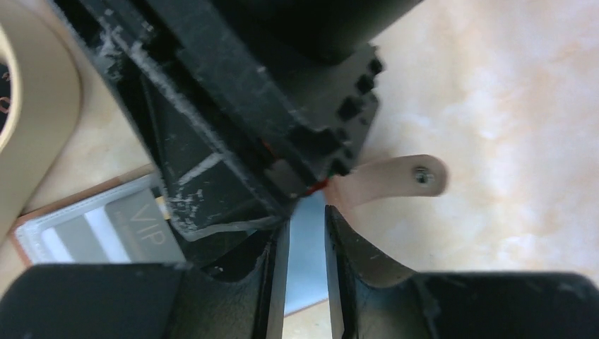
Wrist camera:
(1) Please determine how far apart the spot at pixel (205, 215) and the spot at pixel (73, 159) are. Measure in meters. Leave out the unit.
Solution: 0.086
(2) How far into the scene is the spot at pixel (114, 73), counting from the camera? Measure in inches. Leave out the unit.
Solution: 3.3
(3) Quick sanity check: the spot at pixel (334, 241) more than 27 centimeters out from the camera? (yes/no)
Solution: No.
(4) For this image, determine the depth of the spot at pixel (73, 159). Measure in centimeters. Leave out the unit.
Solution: 14.7
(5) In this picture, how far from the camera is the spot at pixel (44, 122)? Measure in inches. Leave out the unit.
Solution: 4.8
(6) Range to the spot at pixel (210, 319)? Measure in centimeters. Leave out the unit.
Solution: 5.1
